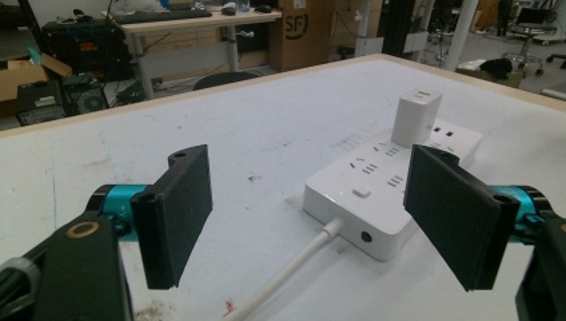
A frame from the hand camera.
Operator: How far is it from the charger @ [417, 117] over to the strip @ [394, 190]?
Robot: 9 centimetres.
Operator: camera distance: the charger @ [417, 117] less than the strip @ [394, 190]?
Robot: No.
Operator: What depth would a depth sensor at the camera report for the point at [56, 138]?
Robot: 37 centimetres.
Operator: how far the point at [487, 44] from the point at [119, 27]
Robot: 370 centimetres.
